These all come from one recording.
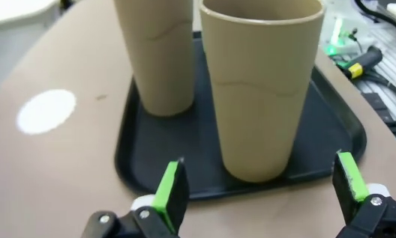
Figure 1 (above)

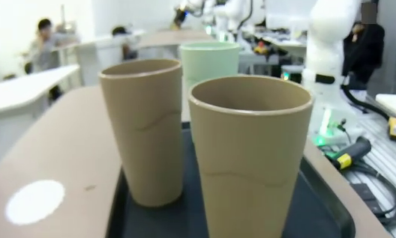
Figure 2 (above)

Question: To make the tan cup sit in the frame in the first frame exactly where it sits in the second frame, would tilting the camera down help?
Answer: no

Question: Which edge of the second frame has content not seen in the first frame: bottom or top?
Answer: top

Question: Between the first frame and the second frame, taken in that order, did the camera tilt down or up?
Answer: up

